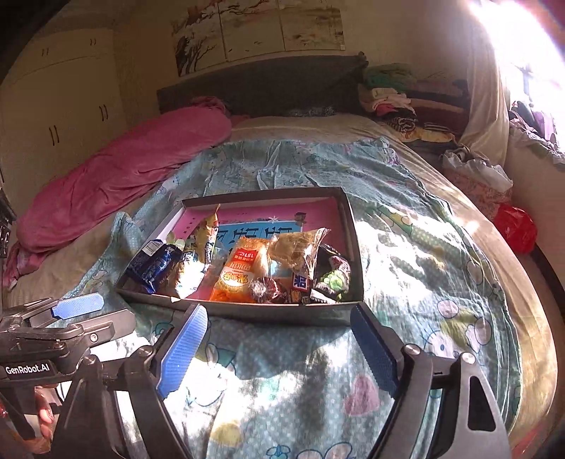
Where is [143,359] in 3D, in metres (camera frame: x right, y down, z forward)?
(-0.053, 0.044, 0.063)

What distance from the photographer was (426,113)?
110.6 cm

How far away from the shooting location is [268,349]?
0.613 ft

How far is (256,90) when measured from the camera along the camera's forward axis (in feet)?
5.379

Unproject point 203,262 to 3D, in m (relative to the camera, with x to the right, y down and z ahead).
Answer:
(-0.081, 0.017, 0.222)

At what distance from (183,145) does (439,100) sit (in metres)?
1.760

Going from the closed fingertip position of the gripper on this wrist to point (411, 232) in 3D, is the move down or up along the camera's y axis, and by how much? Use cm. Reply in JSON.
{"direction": "up", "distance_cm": 5.7}

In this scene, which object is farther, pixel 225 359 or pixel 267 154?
pixel 267 154

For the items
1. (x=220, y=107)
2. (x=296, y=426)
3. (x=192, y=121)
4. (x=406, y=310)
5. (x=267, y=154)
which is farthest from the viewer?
(x=220, y=107)

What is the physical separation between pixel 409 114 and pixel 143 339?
1.789 m

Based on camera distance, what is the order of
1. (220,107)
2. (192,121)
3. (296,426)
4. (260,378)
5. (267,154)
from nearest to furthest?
(296,426)
(260,378)
(267,154)
(192,121)
(220,107)

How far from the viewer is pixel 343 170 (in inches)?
19.36

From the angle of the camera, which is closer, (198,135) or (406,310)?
(406,310)

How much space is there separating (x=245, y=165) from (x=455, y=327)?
23.36 inches

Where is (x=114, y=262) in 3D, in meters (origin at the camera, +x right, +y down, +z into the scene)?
(-0.314, 0.029, 0.323)

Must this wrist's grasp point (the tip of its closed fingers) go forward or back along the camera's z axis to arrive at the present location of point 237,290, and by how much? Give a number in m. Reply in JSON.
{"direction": "forward", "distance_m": 0.082}

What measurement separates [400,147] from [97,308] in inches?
36.06

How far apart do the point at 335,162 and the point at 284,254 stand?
0.413m

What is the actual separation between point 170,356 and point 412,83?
76.41 inches

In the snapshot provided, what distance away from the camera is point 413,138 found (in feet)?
3.833

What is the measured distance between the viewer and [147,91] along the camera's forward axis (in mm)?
1699

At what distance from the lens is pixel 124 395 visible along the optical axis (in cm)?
14.5

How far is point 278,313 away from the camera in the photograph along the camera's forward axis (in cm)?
19.0

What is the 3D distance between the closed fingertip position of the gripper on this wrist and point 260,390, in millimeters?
97

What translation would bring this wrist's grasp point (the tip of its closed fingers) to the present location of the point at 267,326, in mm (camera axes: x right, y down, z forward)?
(-13, 41, 73)

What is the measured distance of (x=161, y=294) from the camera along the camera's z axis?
217mm

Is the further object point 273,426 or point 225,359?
point 225,359
